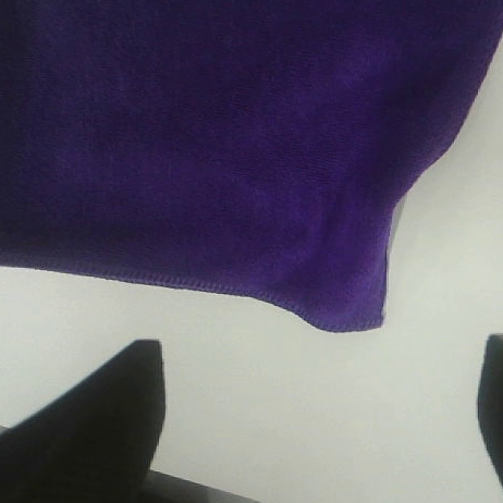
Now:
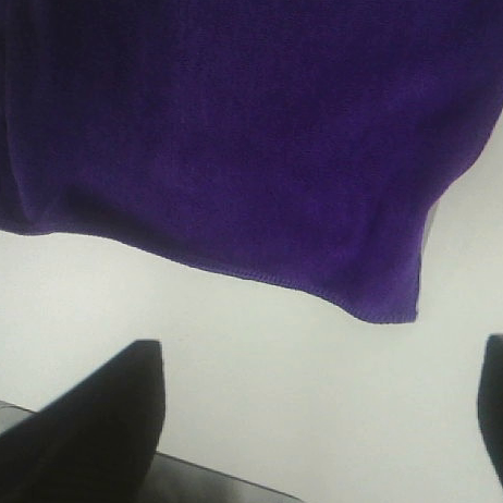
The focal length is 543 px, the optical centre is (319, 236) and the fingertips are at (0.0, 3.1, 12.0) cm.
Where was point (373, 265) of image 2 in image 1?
[331, 269]
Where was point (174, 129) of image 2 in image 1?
[87, 109]
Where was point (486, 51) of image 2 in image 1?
[461, 11]
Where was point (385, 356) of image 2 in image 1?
[350, 365]
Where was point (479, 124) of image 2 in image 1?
[453, 103]
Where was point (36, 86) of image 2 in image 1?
out of view
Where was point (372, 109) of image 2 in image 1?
[325, 84]
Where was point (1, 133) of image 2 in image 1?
out of view
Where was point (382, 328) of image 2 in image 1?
[345, 336]
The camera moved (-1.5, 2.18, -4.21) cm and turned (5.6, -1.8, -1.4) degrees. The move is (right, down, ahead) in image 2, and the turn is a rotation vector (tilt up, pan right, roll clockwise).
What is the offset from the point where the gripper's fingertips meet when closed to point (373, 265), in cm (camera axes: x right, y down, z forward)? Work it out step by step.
In image 1: (331, 269)
Lens distortion: small
Corrected for the turn = (331, 269) rotated by (-5.6, 1.8, 1.4) degrees = (347, 323)
Parallax in y = 323 − 265 = 58 px
Pixels from centre = 323 − 236 = 87 px
Depth = (focal length × move down − pixels from centre × move ahead) / parallax = (543 × 2.18 − 87 × (-4.21)) / 58 = (1183.74 − (-366.27)) / 58 = 1550.01 / 58 = 26.7 cm
Right of the camera = (x − centre x) × depth / focal length = (373 − 319) × 26.7 / 543 = 2.7 cm
Down from the camera = (y − centre y) × depth / focal length = (265 − 236) × 26.7 / 543 = 1.4 cm
From the fingertips = (right, down, depth) − fingertips = (2.7, 1.4, 26.7) − (0.0, 3.1, 12.0) = (2.7, -1.7, 14.7) cm
Between the fingers? no
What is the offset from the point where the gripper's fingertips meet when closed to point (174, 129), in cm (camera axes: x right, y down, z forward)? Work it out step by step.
In image 1: (87, 109)
Lens distortion: small
Corrected for the turn = (87, 109) rotated by (-5.6, 1.8, 1.4) degrees = (113, 160)
Parallax in x = 113 − 174 = -61 px
Pixels from centre = 113 − 319 = -206 px
Depth = (focal length × move right − pixels from centre × move ahead) / parallax = (543 × (-1.5) − (-206) × (-4.21)) / (-61) = (-814.5 − 867.26) / (-61) = -1681.76 / (-61) = 27.6 cm
Right of the camera = (x − centre x) × depth / focal length = (174 − 319) × 27.6 / 543 = -7.4 cm
Down from the camera = (y − centre y) × depth / focal length = (129 − 236) × 27.6 / 543 = -5.4 cm
From the fingertips = (right, down, depth) − fingertips = (-7.4, -5.4, 27.6) − (0.0, 3.1, 12.0) = (-7.4, -8.5, 15.6) cm
Between the fingers? no
